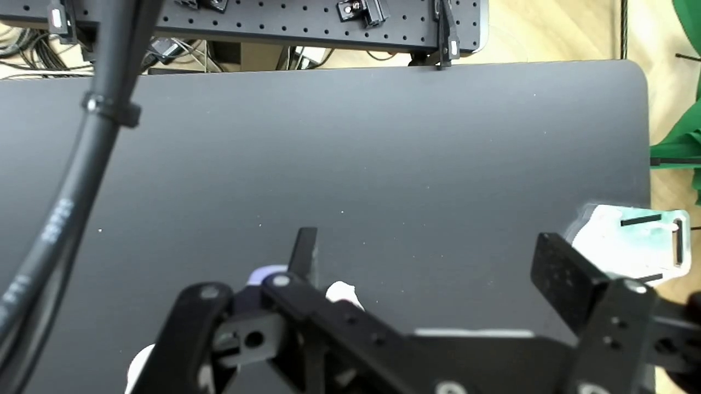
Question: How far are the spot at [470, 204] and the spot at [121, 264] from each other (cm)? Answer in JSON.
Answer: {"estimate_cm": 52}

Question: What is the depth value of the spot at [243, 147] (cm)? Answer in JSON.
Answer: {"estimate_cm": 56}

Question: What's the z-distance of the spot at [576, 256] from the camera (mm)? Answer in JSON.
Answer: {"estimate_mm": 134}

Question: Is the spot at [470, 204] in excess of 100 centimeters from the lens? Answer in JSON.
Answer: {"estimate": false}

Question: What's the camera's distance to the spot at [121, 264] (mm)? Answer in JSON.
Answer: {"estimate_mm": 524}

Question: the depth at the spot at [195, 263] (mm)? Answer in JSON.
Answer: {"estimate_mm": 549}

